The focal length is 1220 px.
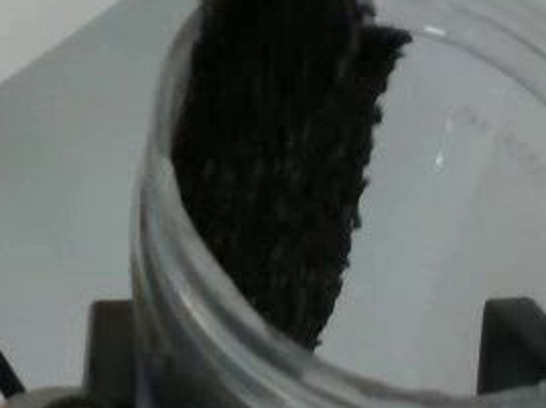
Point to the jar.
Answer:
[413, 246]

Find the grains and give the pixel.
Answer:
(275,159)

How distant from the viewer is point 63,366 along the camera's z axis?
1.161m

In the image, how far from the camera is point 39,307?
1.159m

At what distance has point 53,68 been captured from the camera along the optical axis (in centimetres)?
114.1

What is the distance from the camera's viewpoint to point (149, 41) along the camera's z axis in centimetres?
113.1

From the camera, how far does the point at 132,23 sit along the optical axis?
1132mm
